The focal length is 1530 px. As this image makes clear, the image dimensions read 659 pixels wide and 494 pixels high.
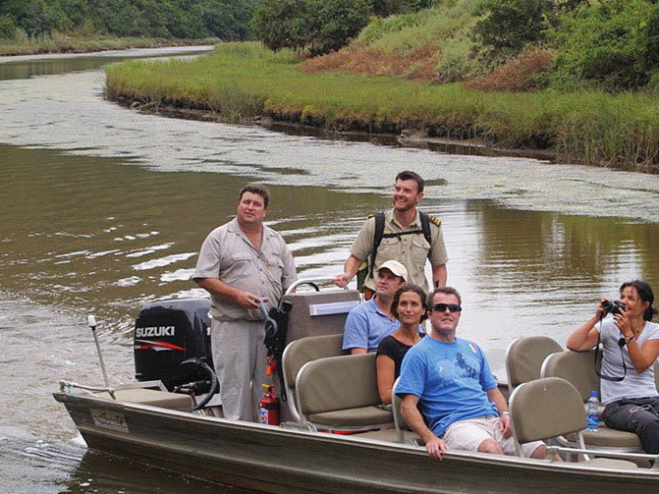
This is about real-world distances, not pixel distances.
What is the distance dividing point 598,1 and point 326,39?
21125 millimetres

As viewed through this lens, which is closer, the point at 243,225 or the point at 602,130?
the point at 243,225

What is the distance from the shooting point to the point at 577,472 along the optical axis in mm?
6469

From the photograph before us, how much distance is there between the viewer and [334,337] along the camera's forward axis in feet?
25.9

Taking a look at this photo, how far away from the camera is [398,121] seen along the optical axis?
31646 mm

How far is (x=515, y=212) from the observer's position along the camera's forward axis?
19425mm

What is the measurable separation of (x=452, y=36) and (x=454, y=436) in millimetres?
37459

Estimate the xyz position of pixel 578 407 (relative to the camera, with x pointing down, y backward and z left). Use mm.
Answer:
(730, -6984, -1138)

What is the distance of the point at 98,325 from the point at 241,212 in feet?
13.8

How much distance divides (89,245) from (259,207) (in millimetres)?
8669

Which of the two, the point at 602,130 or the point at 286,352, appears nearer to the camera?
the point at 286,352

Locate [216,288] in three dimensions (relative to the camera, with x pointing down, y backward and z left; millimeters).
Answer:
(218, -8089, 596)

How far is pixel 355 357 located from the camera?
7636mm

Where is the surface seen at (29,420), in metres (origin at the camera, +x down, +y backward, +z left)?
(1.10, -9.65, 1.89)

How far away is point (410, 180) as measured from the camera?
8749 mm

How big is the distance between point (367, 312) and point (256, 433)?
836 millimetres

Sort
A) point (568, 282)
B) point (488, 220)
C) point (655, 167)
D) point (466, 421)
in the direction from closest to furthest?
point (466, 421) < point (568, 282) < point (488, 220) < point (655, 167)

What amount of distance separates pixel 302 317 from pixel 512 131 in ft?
67.2

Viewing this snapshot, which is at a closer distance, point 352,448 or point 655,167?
point 352,448

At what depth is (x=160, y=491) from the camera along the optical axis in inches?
328

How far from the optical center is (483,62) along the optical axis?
124 ft

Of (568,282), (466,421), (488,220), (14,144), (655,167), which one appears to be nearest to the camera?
(466,421)

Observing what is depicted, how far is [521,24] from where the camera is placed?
37741 millimetres
